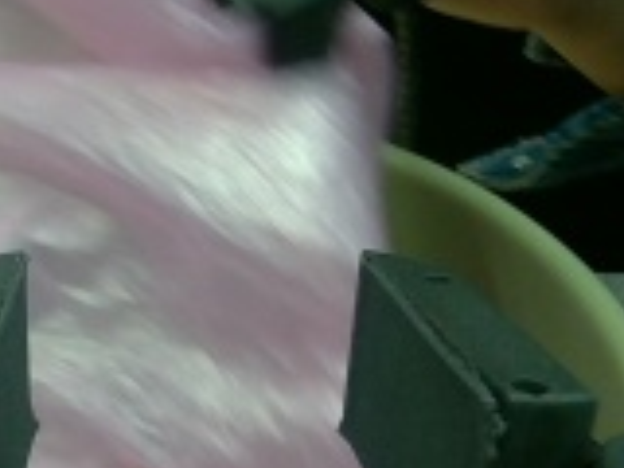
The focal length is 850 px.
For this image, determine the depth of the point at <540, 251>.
8.0 in
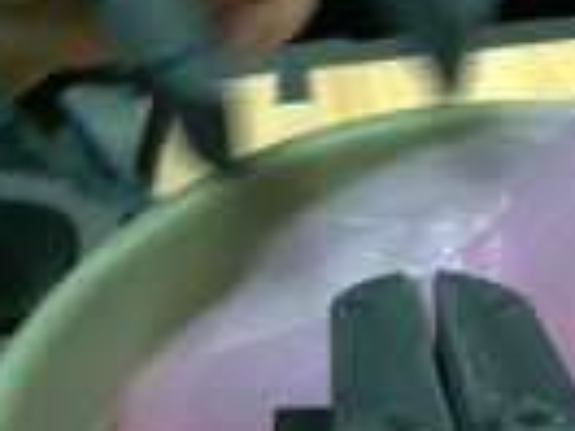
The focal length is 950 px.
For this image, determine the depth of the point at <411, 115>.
8.9 in
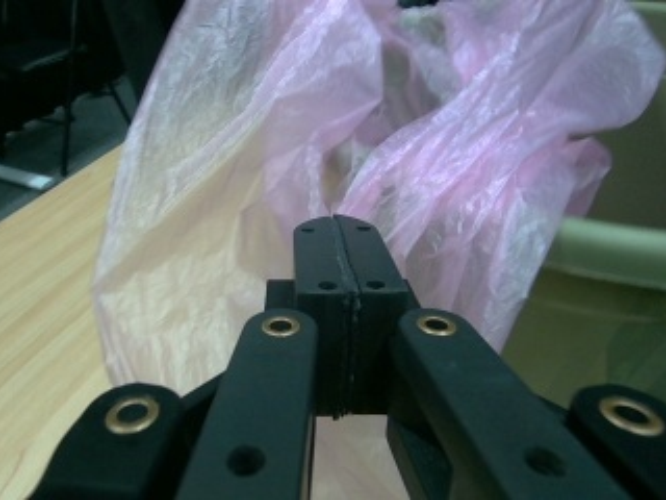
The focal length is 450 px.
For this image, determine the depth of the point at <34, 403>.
11.4 in
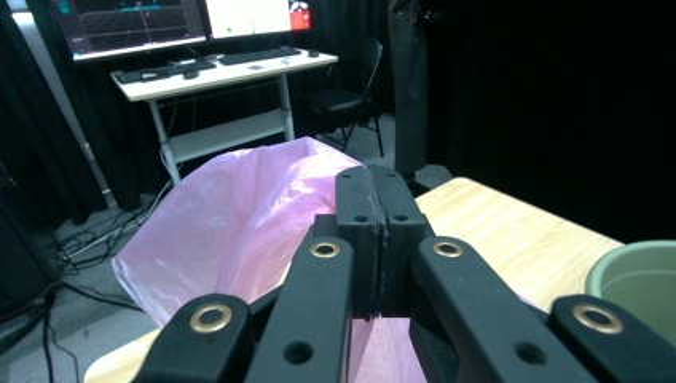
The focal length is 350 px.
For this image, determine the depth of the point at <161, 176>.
82.2 in
